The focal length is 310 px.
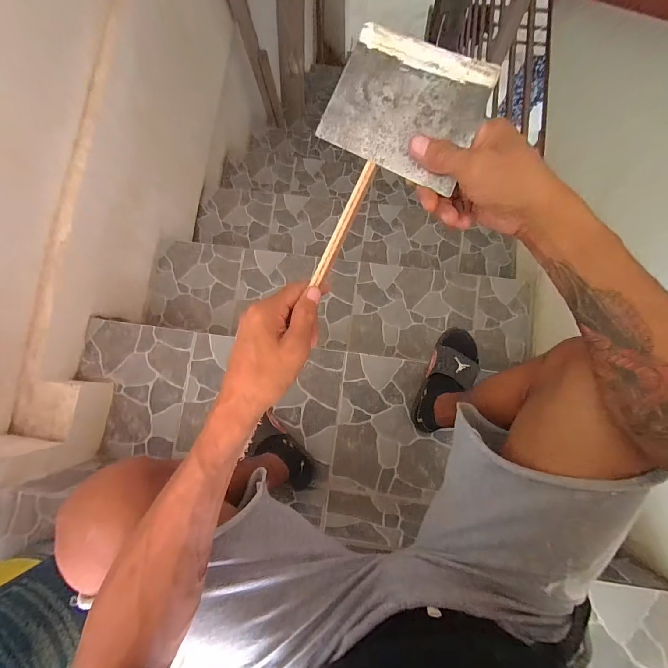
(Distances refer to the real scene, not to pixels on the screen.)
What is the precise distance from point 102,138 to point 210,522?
926 mm

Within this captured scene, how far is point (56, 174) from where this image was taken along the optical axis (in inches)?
28.85

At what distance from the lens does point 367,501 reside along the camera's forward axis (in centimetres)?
67.5

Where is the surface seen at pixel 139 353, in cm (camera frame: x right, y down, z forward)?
(-48.8, 4.9, 77.3)

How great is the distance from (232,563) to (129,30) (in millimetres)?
1220

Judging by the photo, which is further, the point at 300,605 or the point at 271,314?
the point at 300,605

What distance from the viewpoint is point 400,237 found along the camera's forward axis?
120.6cm

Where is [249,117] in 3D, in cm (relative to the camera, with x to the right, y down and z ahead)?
(-45.6, -117.5, 167.0)

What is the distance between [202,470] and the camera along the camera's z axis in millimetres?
238

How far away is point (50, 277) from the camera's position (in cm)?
70.5

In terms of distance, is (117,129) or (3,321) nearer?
(3,321)

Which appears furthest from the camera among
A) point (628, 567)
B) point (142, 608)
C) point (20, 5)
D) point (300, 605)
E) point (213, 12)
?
point (213, 12)

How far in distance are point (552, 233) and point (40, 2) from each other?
1.087m

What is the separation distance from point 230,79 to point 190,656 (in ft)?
6.868

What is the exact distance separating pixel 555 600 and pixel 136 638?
39.5cm

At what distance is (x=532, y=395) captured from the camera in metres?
0.355

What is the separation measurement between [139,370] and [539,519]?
84.3 cm

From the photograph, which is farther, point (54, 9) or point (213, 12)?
point (213, 12)

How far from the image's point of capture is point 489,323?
963mm

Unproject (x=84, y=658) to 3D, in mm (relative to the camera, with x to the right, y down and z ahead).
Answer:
(-174, 227, 214)

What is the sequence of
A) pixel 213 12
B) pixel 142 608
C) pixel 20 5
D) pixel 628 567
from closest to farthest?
pixel 142 608 < pixel 628 567 < pixel 20 5 < pixel 213 12

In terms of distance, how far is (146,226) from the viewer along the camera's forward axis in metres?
0.912

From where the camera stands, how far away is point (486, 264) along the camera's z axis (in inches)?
45.37
